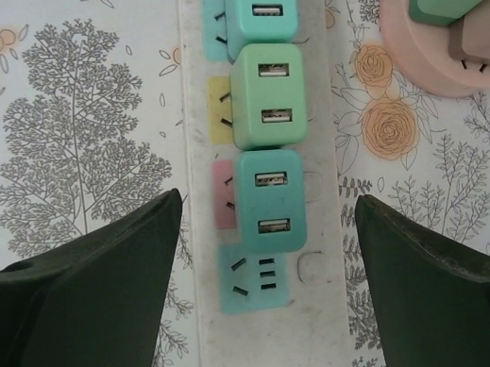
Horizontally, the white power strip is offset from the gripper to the right.
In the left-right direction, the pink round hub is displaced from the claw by 92 millimeters right.
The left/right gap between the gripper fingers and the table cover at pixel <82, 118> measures 102 millimeters left.
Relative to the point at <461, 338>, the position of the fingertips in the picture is higher.
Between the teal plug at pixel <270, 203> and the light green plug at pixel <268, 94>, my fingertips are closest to the teal plug.
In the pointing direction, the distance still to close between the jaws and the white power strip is 39 millimeters.
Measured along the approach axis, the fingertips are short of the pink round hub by 102 millimeters.
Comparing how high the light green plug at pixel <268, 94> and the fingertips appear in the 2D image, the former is higher.
